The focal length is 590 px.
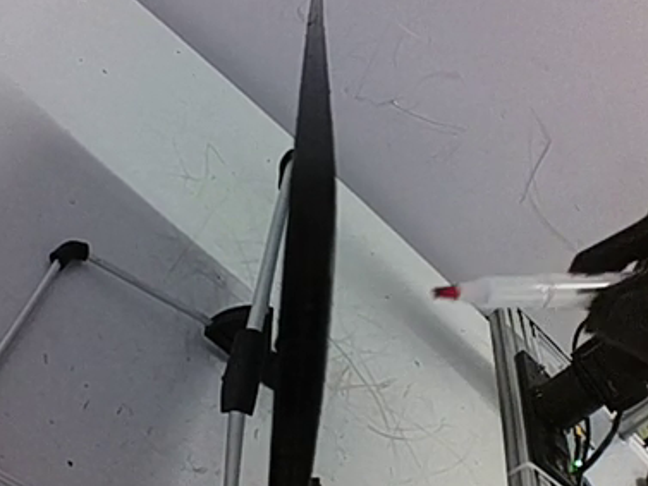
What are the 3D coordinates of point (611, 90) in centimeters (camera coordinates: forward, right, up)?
(62.5, 34.4, 17.8)

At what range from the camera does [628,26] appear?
0.593 m

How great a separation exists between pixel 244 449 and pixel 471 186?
1.588 ft

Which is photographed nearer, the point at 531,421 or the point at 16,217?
the point at 16,217

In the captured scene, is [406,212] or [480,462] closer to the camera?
[480,462]

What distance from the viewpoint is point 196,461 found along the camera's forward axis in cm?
29.0

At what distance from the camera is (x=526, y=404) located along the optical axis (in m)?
0.605

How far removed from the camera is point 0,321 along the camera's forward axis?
258 mm

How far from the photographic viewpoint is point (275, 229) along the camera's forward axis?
0.515 m

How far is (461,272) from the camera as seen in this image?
74.2 cm

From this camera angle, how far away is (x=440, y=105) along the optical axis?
672mm

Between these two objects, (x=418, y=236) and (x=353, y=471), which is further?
(x=418, y=236)

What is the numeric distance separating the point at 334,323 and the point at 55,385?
261 millimetres

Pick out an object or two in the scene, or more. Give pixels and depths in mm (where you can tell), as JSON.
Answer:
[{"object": "board", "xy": [308, 335], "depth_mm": 72}, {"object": "marker", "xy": [526, 285]}]

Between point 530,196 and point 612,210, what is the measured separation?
11.1 centimetres

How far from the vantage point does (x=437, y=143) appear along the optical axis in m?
0.689

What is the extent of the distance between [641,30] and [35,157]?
0.646m

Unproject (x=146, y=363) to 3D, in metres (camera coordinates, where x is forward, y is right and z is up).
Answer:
(0.312, -0.098, -0.068)
